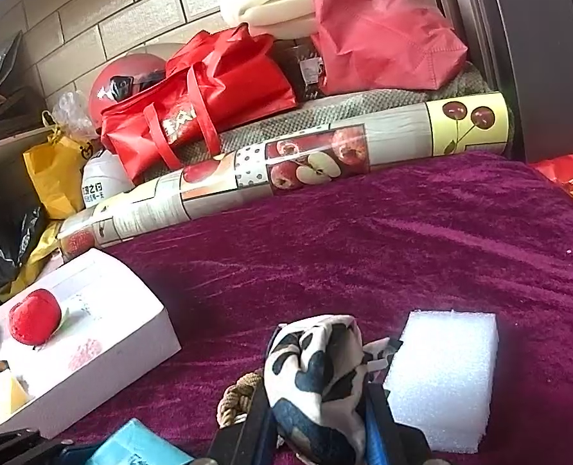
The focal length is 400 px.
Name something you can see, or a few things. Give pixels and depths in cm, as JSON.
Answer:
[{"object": "fruit-print roll", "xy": [291, 166], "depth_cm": 62.8}, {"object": "white foam block", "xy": [442, 371], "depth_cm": 17.6}]

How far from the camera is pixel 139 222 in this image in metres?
0.699

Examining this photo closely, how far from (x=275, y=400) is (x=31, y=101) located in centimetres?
135.0

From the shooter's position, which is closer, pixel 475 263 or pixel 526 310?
pixel 526 310

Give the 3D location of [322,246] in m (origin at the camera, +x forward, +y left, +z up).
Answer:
(0.406, -0.037, -0.015)

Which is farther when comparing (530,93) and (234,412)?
(530,93)

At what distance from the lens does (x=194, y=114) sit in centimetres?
71.6

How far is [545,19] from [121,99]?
0.905m

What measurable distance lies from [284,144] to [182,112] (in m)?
0.239

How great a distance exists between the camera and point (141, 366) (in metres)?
0.284

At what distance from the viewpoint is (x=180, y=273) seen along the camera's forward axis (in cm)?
46.2

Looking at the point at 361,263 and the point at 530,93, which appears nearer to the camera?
the point at 361,263

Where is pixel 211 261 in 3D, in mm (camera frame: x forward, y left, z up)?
(464, 90, -33)

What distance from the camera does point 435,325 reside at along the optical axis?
210 mm

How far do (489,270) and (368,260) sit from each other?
110 mm

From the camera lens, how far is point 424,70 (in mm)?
603

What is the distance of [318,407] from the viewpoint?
9.1cm

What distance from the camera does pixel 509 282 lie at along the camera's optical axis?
250 millimetres
